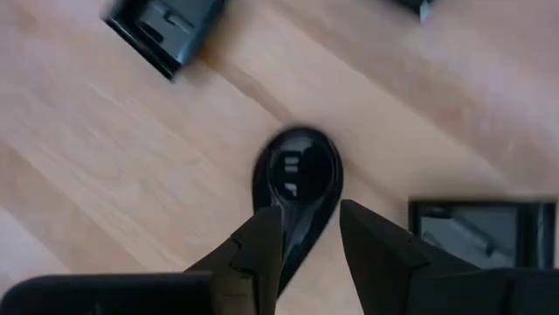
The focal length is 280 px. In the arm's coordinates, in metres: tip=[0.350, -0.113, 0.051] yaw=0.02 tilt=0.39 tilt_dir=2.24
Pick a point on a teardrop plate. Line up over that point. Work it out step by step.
Teardrop plate: at (297, 176)
Spot straight below the gripper: (321, 192)
Offset right in the image ≈ -0.014 m
Offset up in the image ≈ 0.008 m
Image right, in the arm's axes = (cos(yaw), sin(yaw)) = (cos(0.02), sin(0.02)) = (1.000, 0.020)
Image up, in the arm's axes = (-sin(yaw), cos(yaw)) = (-0.020, 1.000)
Move = offset right · image right + offset up · image up = -0.014 · (1.000, 0.020) + 0.008 · (-0.020, 1.000) = (-0.014, 0.008) m
New position = tip + move = (0.350, -0.113) + (-0.014, 0.008) = (0.336, -0.105) m
Length of the move = √((-0.014)² + 0.008²) = 0.016 m
Lined up before moving (within 0.02 m)? 0.016 < 0.02, so yes
